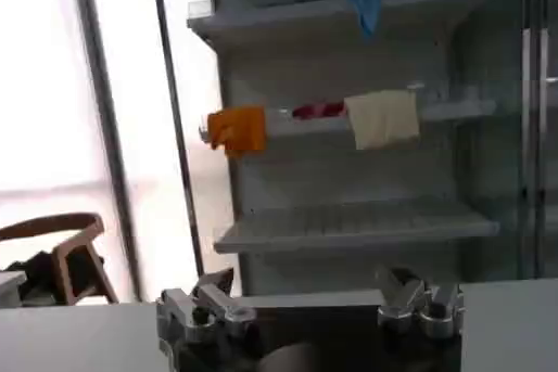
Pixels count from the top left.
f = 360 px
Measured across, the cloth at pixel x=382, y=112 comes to 19.1 cm.
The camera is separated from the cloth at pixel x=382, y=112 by 106.9 cm.
